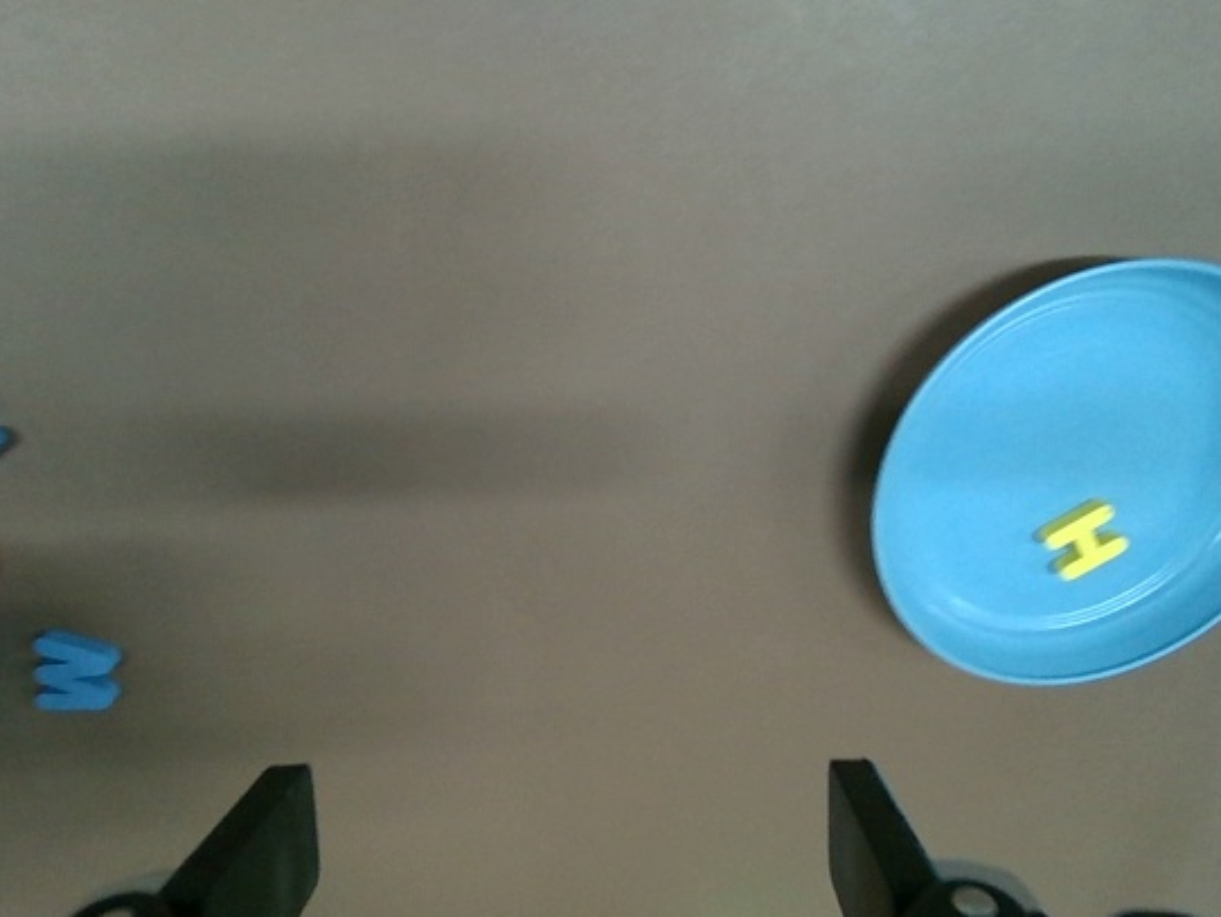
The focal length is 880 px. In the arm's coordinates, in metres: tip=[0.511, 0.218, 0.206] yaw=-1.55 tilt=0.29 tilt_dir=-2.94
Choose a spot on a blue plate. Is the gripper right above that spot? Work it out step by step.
Blue plate: pixel (1032, 399)
Spot straight below the gripper: (571, 404)
Gap right in the image ≈ 0.194 m
Gap up in the image ≈ -0.004 m
Image right, in the arm's axes = (cos(yaw), sin(yaw)) = (cos(-1.55), sin(-1.55)) = (0.021, -1.000)
Image up, in the arm's axes = (-sin(yaw), cos(yaw)) = (1.000, 0.021)
Move = gap right × image right + gap up × image up = 0.194 × (0.021, -1.000) + (-0.004) × (1.000, 0.021) = (0.000, -0.194) m
Goal = tip + move = (0.511, 0.218) + (0.000, -0.194) = (0.511, 0.024) m
Distance to move = √(0.000² + (-0.194)²) = 0.194 m
Lined up (within 0.02 m)? 0.194 ≥ 0.02, so no
